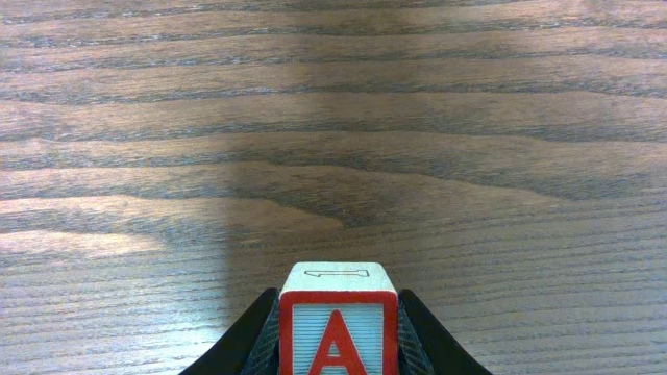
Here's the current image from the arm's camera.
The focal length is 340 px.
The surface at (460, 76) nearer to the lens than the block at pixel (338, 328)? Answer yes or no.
no
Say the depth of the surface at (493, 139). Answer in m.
About 0.116 meters from the camera.
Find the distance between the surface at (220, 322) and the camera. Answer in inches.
The camera is 4.5 inches from the surface at (220, 322).
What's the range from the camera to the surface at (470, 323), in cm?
11.6 centimeters or so.
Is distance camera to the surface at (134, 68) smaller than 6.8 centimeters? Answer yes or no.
no
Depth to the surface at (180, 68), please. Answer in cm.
11.4 centimeters.
